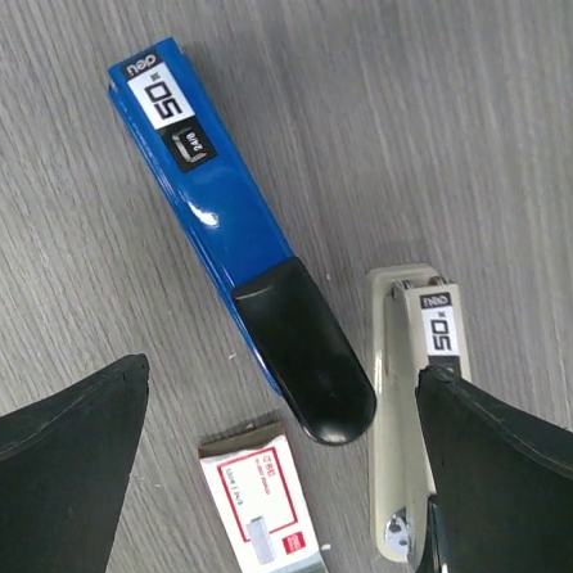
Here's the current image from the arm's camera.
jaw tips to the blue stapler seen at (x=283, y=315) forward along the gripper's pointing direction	1.7 centimeters
